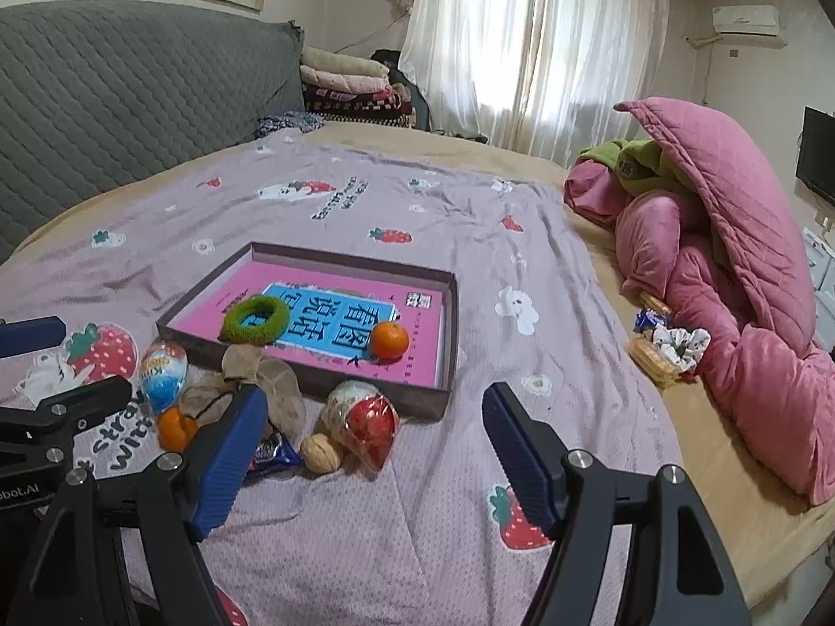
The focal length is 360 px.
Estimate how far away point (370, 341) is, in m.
0.355
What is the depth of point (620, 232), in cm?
64.0
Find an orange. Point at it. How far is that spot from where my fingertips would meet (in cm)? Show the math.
Where the fingertips would meet: pixel (380, 392), depth ≈ 12.9 cm
Orange: pixel (388, 343), depth ≈ 34.5 cm
Forward = object depth - fingertip depth = 34.5 - 12.9 = 21.6 cm
Right of the fingertips ≈ 1.0 cm
Down from the fingertips ≈ 1.1 cm
Total distance = sqrt(forward^2 + right^2 + down^2) = sqrt(21.6^2 + 1.0^2 + 1.1^2) = 21.7 cm
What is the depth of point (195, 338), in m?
0.310
